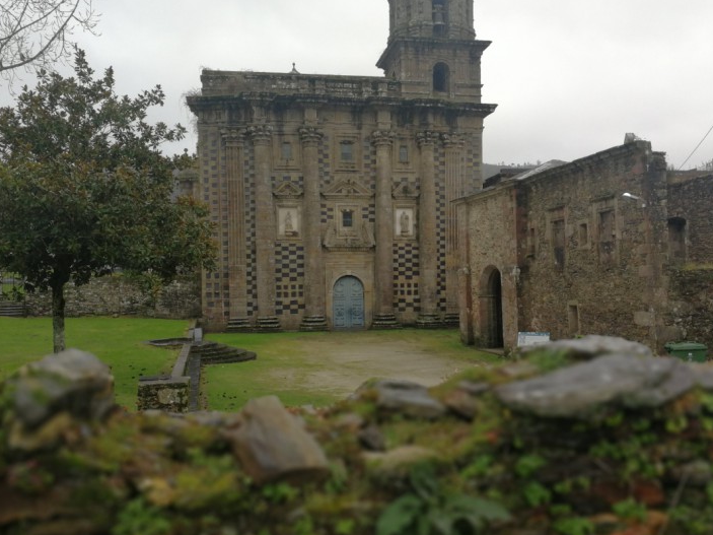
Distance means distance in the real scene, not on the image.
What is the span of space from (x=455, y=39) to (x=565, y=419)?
104 feet

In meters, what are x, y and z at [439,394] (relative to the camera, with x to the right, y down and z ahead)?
(0.51, 0.77, 3.41)

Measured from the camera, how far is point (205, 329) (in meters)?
27.5

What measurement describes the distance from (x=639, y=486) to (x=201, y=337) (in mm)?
18939

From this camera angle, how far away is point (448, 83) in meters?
31.4

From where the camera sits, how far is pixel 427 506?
2.79 m

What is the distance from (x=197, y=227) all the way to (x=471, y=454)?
1138 cm

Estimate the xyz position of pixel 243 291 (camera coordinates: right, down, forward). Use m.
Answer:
(-5.61, 1.21, 28.10)

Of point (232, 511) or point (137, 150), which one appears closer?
point (232, 511)

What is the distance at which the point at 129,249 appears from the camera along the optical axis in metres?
11.4

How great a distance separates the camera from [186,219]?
524 inches

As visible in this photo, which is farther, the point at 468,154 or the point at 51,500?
the point at 468,154

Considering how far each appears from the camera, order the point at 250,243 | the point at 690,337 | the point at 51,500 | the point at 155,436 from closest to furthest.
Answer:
1. the point at 51,500
2. the point at 155,436
3. the point at 690,337
4. the point at 250,243

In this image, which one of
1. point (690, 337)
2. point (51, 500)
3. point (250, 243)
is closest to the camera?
point (51, 500)

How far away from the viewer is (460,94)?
3122 cm

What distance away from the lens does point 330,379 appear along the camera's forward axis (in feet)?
49.4

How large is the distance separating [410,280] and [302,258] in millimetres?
5735

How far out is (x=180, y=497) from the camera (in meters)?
2.73

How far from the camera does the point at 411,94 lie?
3006 centimetres

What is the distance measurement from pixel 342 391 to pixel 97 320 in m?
19.6

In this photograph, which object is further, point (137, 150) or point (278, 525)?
point (137, 150)

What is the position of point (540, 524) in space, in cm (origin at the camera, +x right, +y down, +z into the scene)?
(97, 136, 294)

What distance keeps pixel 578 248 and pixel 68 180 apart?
44.2ft
